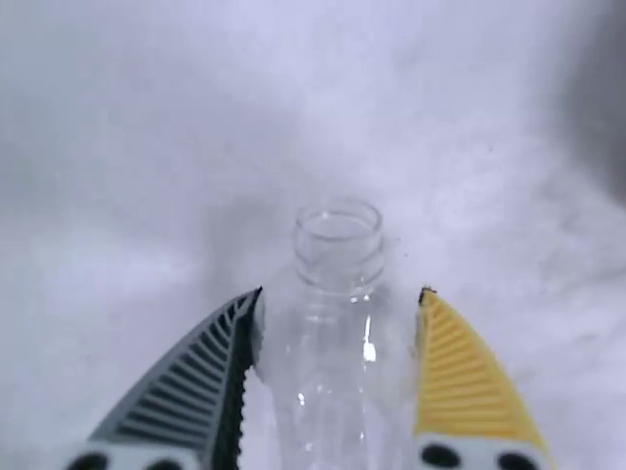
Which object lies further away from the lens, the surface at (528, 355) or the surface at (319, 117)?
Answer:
For the surface at (528, 355) versus the surface at (319, 117), the deeper object is the surface at (528, 355).
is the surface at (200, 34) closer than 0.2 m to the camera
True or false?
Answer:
True.
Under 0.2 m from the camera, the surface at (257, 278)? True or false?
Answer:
True.
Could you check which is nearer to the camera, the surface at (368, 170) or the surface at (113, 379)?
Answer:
Between the surface at (368, 170) and the surface at (113, 379), the one closer to the camera is the surface at (368, 170).
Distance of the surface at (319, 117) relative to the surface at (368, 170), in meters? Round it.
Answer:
The Euclidean distance from the surface at (368, 170) to the surface at (319, 117) measures 0.02 m.
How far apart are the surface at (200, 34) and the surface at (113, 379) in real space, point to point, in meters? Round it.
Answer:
The surface at (113, 379) lies at a distance from the surface at (200, 34) of about 0.11 m.
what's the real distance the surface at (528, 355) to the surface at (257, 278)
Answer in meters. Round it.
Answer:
The distance separating the surface at (528, 355) and the surface at (257, 278) is roughly 0.09 m.
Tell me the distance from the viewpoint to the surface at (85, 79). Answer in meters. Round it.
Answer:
The camera is separated from the surface at (85, 79) by 0.11 m.
